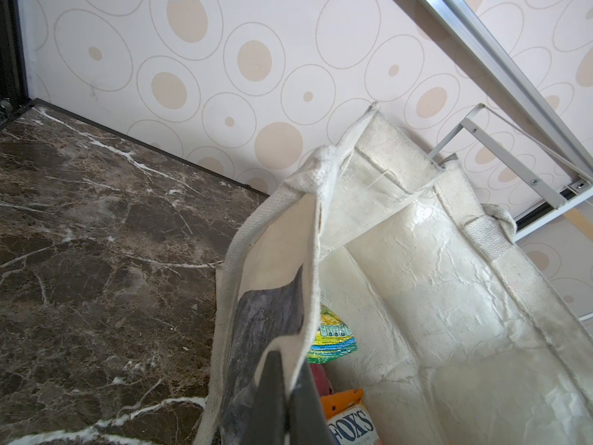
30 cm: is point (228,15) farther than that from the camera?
Yes
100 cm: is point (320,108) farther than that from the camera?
No
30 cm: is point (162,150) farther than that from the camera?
Yes
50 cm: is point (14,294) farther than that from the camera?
No
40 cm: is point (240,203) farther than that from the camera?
Yes
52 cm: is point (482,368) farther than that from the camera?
No
